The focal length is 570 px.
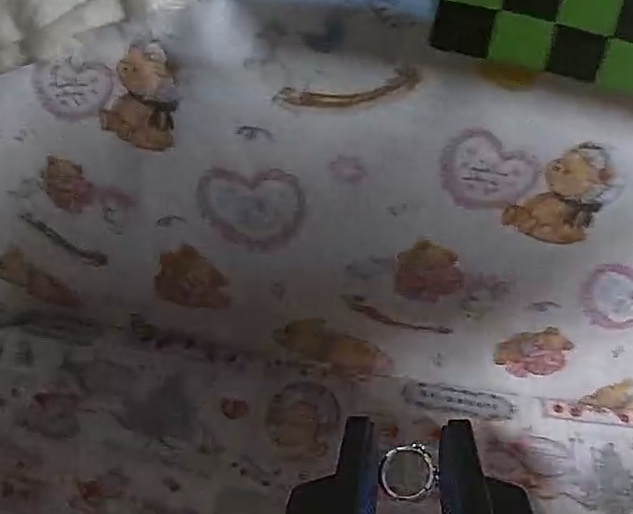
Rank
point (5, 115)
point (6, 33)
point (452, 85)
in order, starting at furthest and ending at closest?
point (5, 115) > point (452, 85) > point (6, 33)

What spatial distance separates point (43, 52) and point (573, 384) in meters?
0.22

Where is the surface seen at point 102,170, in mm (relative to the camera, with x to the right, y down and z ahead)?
(-74, -30, 184)

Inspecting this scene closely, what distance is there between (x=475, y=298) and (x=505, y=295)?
0.01 metres

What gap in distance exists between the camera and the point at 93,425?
198 millimetres

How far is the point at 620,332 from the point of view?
0.619ft

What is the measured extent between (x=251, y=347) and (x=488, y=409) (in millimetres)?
97

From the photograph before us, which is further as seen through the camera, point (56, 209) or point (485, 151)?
point (56, 209)

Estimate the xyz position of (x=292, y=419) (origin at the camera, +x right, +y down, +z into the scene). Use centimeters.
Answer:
(-1.0, 6.0, 20.5)

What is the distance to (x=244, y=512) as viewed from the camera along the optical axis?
17.2cm

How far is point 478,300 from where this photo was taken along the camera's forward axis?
0.619 feet

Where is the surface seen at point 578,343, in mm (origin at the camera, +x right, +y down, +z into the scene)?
(98, 32, 195)

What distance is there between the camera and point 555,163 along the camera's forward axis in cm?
15.2

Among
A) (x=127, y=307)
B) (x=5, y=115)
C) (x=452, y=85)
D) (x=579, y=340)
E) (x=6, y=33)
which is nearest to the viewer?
(x=6, y=33)

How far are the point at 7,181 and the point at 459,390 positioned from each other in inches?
7.63

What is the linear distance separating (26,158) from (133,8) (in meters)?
0.11

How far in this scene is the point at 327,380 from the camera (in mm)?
220

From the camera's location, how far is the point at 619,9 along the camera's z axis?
0.10 metres

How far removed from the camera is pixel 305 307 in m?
0.20

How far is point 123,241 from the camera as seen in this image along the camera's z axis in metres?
0.20

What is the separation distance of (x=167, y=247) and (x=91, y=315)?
61 mm

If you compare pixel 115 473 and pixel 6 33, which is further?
pixel 115 473
